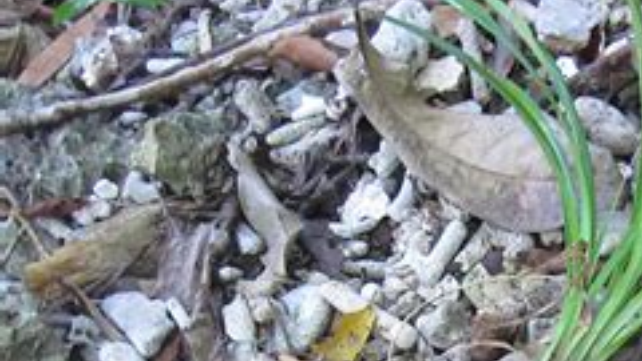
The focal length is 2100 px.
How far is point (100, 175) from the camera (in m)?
0.597
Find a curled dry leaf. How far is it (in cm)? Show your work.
Location: (466, 151)
Endpoints: (341, 78), (611, 204)
Size in the image = √((611 - 341)² + (204 - 78)²) = 298 px
Actual size ≈ 8.2 cm
Distance = focal length × actual size / size in the image = 2100 × 8.2 / 298 = 57.8 cm
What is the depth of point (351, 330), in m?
0.572
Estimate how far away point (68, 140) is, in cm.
59.9
